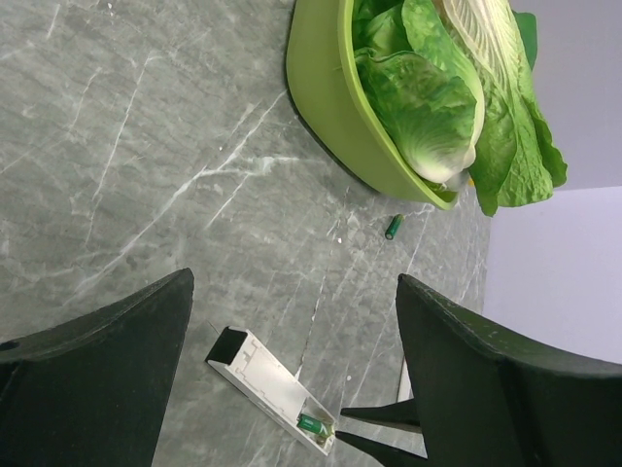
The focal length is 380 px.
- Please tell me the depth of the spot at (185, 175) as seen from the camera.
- 24.5 cm
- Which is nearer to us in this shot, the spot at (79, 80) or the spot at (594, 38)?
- the spot at (79, 80)
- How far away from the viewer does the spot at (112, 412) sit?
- 8.9 cm
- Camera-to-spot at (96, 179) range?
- 20.1 cm
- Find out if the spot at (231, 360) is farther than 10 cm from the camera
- yes
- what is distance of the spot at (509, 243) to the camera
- 92.4 cm
